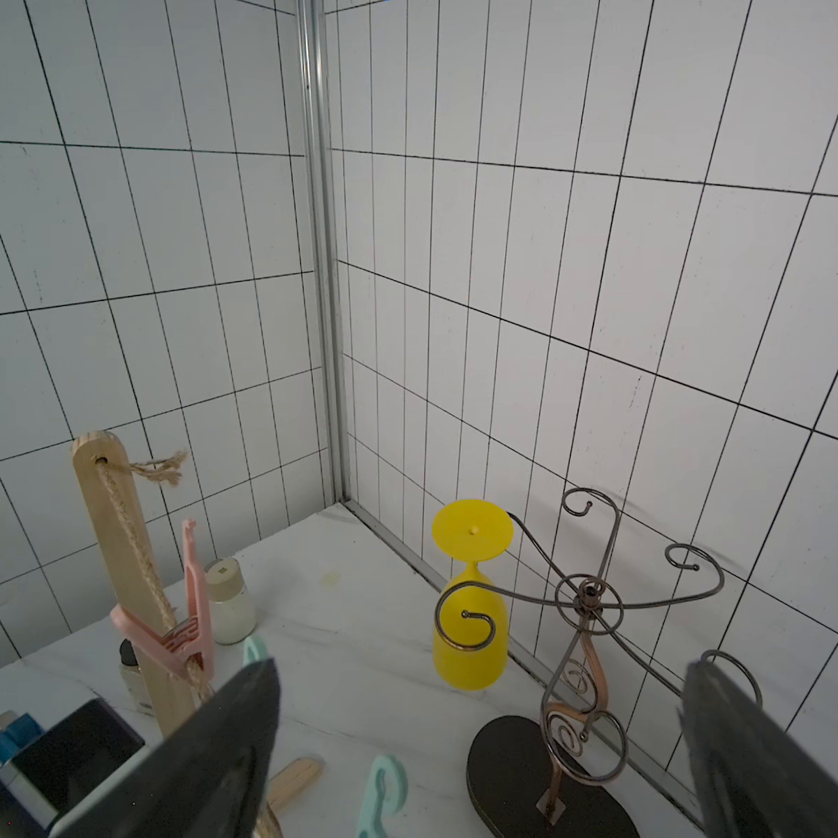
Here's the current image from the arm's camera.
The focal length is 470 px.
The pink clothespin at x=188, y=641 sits 21.0cm from the camera.
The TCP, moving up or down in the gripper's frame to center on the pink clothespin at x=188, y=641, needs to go 8.9cm down.
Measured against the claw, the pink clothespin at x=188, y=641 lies left.
